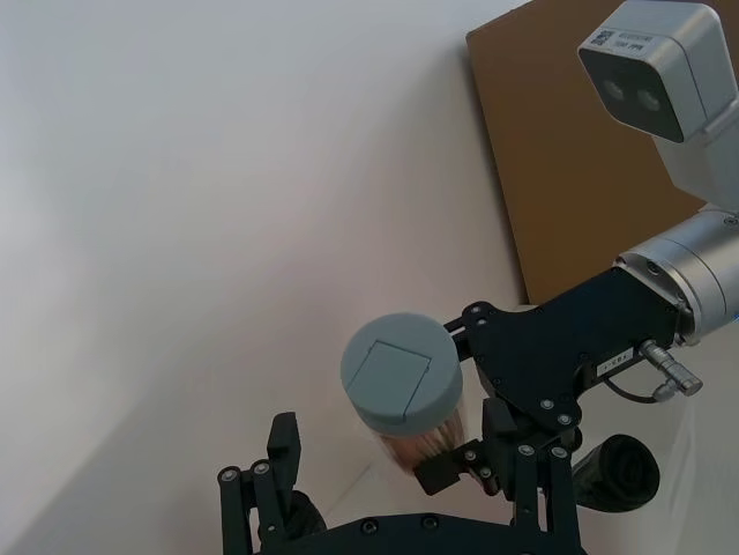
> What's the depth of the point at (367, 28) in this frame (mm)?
634mm
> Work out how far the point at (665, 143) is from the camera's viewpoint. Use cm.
20.7cm
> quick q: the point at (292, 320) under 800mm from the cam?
yes
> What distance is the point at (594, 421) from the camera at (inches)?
20.4in
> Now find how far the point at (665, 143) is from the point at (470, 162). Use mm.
627mm
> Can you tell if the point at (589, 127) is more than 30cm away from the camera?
yes
